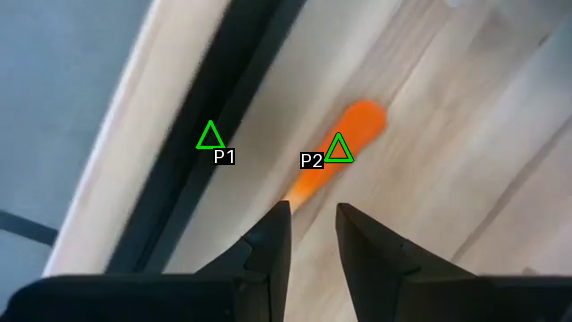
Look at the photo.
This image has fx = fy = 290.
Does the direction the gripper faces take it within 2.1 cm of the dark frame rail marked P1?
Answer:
no
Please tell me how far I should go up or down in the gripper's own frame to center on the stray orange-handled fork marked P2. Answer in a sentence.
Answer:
The stray orange-handled fork marked P2 is 2.1 cm up.
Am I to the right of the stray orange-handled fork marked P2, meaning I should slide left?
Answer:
no
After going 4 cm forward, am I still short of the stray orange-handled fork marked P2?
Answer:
no
